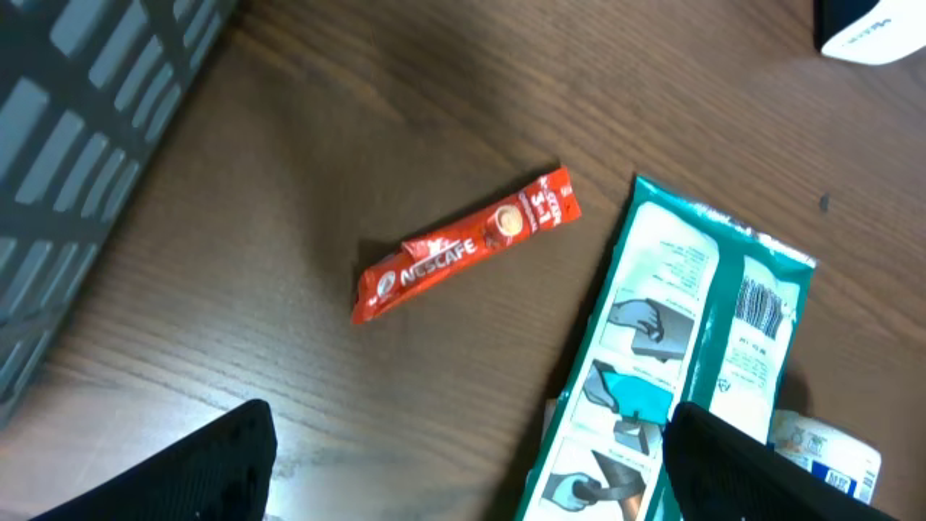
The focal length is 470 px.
Moving straight along its axis, the tool tip reaches the level of the red Nestle snack packet at (431,255) after 0.168 m.
Relative to my fingers, the red Nestle snack packet at (431,255) is on my left.
